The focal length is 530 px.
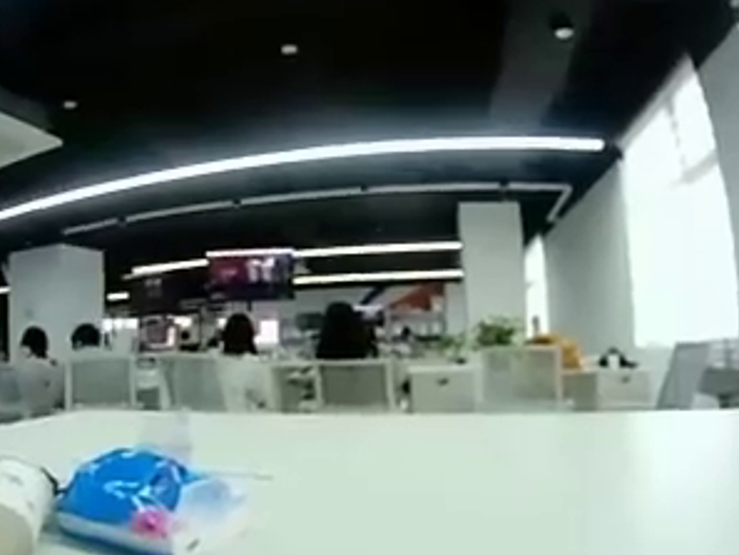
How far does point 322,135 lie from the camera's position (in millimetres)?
4601

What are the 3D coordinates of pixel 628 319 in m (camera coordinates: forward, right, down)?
(4.802, 2.586, 0.293)

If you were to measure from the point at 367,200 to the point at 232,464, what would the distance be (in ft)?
17.080

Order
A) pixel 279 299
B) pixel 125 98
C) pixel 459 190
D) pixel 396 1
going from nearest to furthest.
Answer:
pixel 396 1
pixel 125 98
pixel 279 299
pixel 459 190

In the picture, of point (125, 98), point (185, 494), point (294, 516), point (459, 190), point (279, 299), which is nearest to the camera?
point (185, 494)

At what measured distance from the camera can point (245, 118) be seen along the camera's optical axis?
4150 millimetres

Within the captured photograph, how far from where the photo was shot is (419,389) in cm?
342.6

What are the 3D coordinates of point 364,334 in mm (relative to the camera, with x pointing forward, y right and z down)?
(3238, -29, 349)

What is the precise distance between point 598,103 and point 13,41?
4.409 metres

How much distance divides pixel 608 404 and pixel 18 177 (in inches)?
209.23

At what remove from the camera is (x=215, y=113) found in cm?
400.6

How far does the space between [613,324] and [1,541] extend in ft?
18.526

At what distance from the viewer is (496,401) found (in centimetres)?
316.2

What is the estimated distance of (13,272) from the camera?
4.377m

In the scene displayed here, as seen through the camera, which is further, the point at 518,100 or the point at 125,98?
the point at 518,100

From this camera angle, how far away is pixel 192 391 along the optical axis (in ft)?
9.451

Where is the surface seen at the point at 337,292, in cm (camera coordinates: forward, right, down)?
(556.2, -33.7, 15.8)

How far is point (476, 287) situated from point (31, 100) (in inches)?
186.53

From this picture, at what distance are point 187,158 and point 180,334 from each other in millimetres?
1673

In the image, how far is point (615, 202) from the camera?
202.20 inches

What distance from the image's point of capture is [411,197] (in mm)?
5887

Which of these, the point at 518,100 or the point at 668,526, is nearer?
the point at 668,526

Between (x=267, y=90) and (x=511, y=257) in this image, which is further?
(x=511, y=257)
